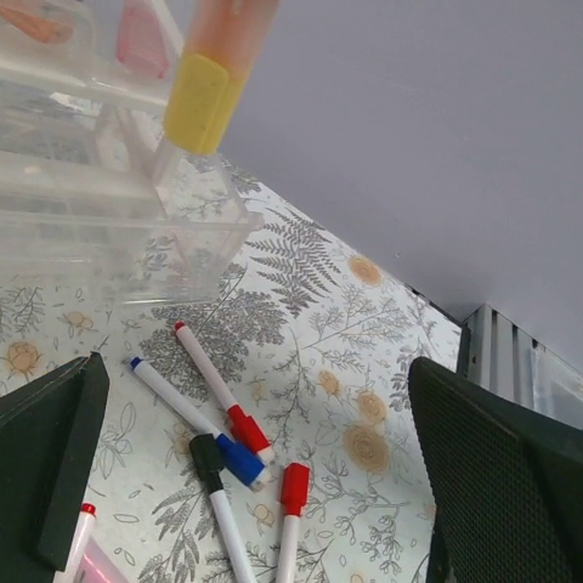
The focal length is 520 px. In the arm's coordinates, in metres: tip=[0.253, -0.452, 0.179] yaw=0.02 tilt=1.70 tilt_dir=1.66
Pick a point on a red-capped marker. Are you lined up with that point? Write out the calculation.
Red-capped marker: at (245, 430)
Spot straight below the gripper: (107, 557)
Offset right in the picture ≈ 0.068 m
Offset up in the picture ≈ 0.089 m
Picture right, in the arm's axes = (cos(yaw), sin(yaw)) = (cos(0.02), sin(0.02)) = (1.000, 0.020)
Picture up, in the arm's axes = (-sin(yaw), cos(yaw)) = (-0.020, 1.000)
Move = offset right × picture right + offset up × picture up = 0.068 × (1.000, 0.020) + 0.089 × (-0.020, 1.000) = (0.066, 0.090) m
New position = tip + move = (0.253, -0.452) + (0.066, 0.090) = (0.319, -0.362) m
Distance to move = √(0.066² + 0.090²) = 0.112 m
Lined up (within 0.02 m)? 0.112 ≥ 0.02, so no
